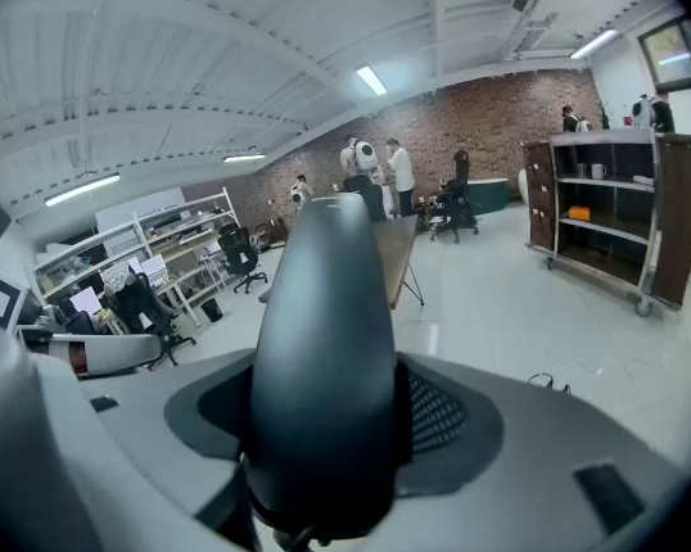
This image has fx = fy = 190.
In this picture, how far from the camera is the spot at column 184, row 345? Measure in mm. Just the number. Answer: 1779
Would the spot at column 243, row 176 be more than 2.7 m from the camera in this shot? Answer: Yes
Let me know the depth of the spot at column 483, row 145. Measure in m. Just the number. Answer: 2.516
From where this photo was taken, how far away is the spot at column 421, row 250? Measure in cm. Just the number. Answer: 233.2
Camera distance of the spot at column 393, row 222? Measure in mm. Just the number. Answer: 1217
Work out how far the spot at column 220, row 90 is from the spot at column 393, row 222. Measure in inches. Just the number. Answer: 102.6
